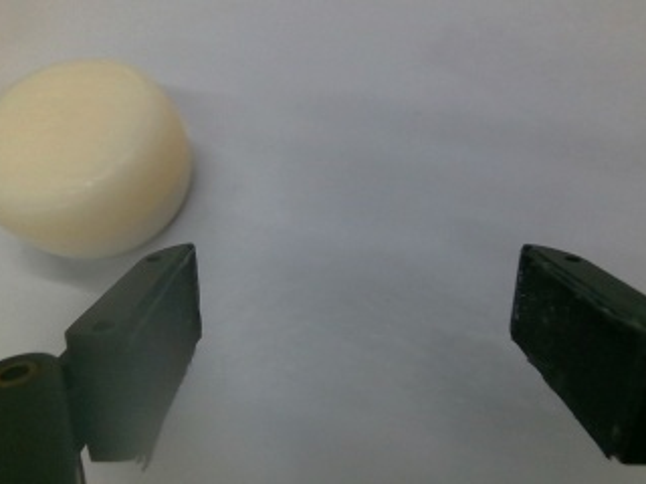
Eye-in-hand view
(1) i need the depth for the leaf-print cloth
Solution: not in this picture
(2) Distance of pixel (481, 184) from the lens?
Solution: about 15.8 cm
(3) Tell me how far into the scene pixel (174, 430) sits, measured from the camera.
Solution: about 13.0 cm
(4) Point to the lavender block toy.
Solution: not in view
